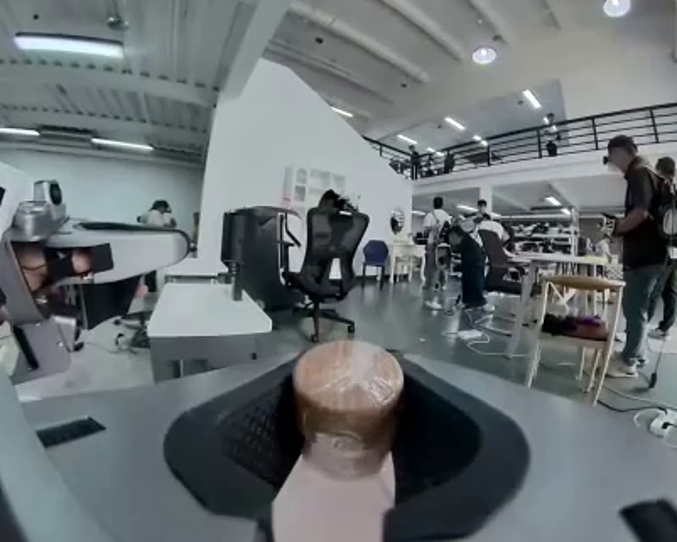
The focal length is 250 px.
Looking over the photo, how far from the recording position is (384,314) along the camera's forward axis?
2.88 m

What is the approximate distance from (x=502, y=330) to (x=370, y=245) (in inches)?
101.66

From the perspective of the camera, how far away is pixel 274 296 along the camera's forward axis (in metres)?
2.66

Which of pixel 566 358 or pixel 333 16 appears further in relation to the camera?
pixel 333 16

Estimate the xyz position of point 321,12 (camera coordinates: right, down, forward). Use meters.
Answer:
(-0.502, -5.876, 4.046)

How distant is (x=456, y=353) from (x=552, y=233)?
5.00 metres

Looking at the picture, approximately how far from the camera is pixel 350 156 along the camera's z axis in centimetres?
416.8

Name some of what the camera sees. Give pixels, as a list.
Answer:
- pale pink bottle [328,531]

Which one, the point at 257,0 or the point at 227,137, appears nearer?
the point at 257,0

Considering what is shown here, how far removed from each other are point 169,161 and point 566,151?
8.57 m

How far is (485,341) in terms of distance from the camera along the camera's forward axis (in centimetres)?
203.2

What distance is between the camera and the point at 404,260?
524.9cm

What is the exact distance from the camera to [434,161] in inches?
289.35

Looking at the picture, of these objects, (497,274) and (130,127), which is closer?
(497,274)

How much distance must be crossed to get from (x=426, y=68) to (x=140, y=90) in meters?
7.36

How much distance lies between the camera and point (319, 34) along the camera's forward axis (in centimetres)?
461.3

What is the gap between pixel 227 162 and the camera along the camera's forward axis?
101.94 inches

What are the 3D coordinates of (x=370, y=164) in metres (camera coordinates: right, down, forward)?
(0.599, -1.991, 4.474)
